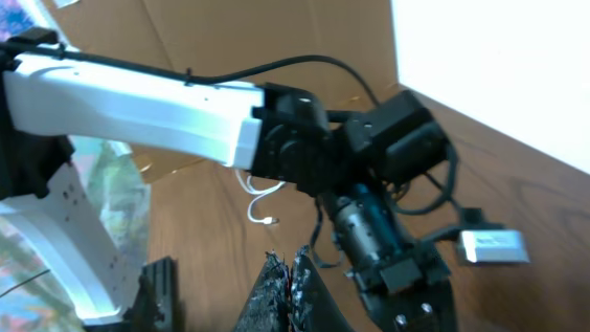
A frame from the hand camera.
(1) In terms of distance to the camera, which is greater: point <450, 96> or point <107, 67>?
Solution: Point <450, 96>
(2) Looking at this photo, is point <101, 211> or point <117, 291> farther from where the picture was taken?
Solution: Point <101, 211>
(3) From this vantage point, how far off is point <254, 229>?
Solution: About 69.2cm
(4) Could you estimate how far point <550, 289> is from the camera?
Solution: About 45.9cm
(5) distance camera point <53, 63>
Solution: About 22.3cm
(6) Say how far point <101, 211> is from point <107, 67>.
Solution: About 85.8cm
